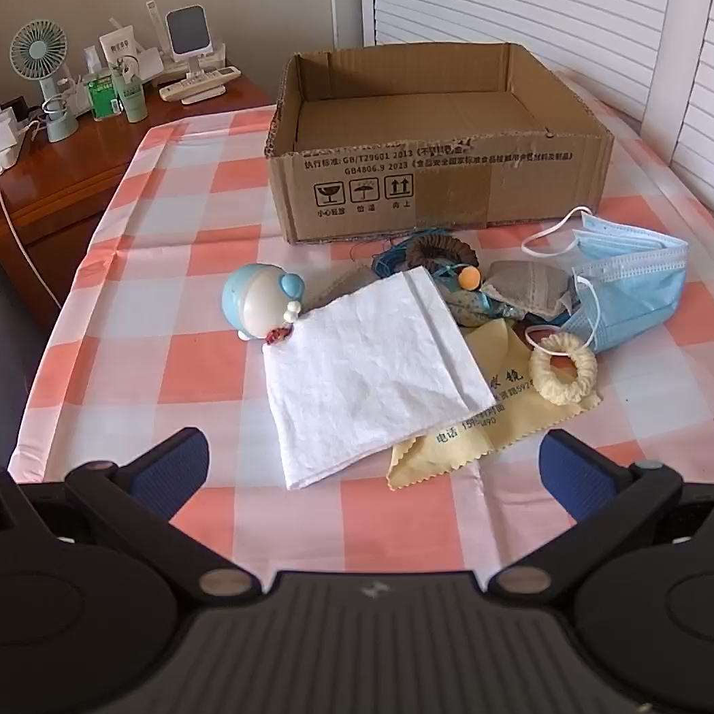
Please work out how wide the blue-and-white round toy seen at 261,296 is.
4.9 cm
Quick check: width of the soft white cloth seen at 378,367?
11.0 cm
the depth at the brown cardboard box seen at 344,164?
32.9 cm
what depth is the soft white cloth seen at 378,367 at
26.7 cm
